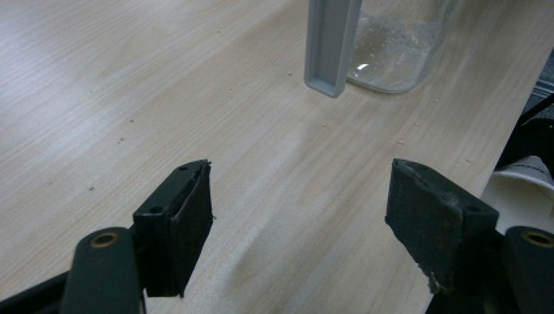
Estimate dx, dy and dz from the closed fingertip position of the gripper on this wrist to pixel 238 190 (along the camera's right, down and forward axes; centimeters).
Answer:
(-3.0, 1.0, 3.7)

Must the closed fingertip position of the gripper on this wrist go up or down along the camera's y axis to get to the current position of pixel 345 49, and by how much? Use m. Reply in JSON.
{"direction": "up", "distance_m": 0.057}

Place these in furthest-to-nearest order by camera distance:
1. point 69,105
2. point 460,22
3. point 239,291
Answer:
point 460,22, point 69,105, point 239,291

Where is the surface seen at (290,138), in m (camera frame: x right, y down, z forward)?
(0.008, -0.011, 0.166)

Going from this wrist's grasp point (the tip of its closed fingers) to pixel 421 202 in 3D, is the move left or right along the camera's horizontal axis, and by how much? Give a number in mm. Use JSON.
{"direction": "right", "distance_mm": 30}

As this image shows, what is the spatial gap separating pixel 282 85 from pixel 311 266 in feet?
0.38

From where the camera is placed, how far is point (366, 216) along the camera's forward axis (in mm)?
138

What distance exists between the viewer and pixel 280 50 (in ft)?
0.69

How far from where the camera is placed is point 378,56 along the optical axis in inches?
7.81

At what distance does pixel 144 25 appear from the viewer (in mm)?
242

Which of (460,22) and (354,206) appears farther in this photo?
(460,22)

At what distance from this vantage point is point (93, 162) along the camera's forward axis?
0.544 feet

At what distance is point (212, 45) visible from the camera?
220 mm

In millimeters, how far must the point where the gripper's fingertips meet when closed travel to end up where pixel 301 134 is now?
58

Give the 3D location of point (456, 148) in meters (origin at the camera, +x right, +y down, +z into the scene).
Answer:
(0.099, -0.005, 0.155)

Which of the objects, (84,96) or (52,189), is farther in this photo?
(84,96)

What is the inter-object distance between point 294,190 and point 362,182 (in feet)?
0.12

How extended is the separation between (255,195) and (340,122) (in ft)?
0.22

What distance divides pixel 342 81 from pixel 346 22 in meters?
0.03

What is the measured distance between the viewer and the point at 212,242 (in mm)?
136

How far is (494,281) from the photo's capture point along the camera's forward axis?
0.06 metres

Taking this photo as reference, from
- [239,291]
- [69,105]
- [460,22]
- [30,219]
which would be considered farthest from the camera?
[460,22]

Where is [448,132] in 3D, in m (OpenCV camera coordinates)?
(0.098, -0.014, 0.161)

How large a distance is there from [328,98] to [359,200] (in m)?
0.07

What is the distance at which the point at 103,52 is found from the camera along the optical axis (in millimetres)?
224

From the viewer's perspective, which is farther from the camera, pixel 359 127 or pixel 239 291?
pixel 359 127

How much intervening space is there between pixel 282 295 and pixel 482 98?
0.17 metres
